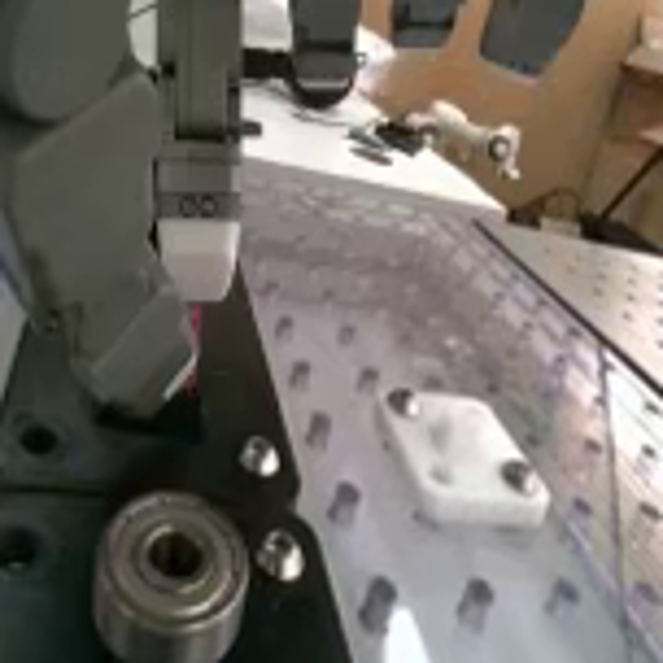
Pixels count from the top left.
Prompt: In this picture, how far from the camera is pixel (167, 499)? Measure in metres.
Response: 0.102

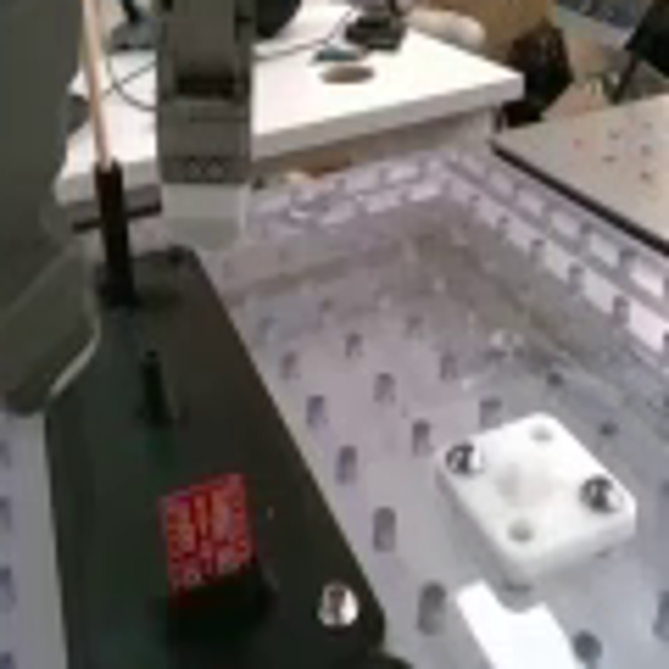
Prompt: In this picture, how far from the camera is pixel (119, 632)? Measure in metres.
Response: 0.175

